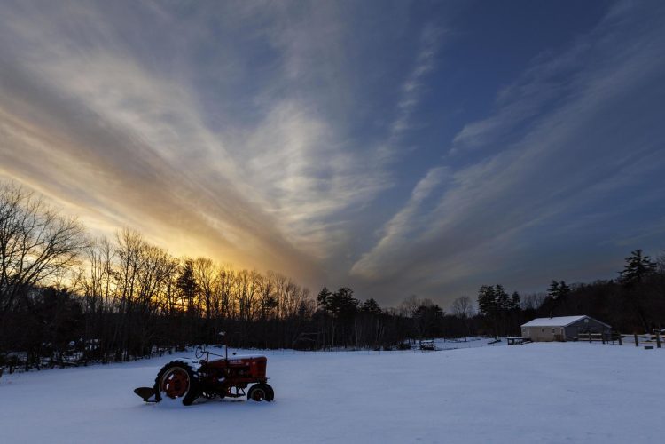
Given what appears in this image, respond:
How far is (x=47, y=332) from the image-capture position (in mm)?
34250

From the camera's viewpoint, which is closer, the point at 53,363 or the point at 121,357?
the point at 53,363

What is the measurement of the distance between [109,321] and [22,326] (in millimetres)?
12465

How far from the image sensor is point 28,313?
31797mm

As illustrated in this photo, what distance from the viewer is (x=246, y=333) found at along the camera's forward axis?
69.8 metres

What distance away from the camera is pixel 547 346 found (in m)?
34.2

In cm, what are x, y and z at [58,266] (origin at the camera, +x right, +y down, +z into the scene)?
(-1979, 323, 2831)

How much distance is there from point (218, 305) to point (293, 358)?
38.6 meters

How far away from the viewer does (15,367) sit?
30891mm

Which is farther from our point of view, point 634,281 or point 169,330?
point 634,281

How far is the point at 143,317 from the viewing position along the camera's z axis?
4722cm

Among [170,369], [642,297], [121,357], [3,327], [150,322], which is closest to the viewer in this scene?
[170,369]

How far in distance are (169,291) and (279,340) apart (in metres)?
24.7

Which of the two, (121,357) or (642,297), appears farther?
(642,297)

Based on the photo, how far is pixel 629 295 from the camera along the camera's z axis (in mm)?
72250

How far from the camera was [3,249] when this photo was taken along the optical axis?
25.1 m

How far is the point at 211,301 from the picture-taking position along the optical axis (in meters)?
74.1

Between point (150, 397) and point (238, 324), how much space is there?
63.8 metres

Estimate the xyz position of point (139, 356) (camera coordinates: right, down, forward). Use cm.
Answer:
(-2211, 1540, 4500)

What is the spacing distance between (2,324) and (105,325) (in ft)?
54.3

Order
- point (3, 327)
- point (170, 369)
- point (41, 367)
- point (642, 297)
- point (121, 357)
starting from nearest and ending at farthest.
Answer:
point (170, 369)
point (3, 327)
point (41, 367)
point (121, 357)
point (642, 297)

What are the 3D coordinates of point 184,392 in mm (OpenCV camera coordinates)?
(-3955, 4549, 10516)

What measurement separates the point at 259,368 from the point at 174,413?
2689 millimetres
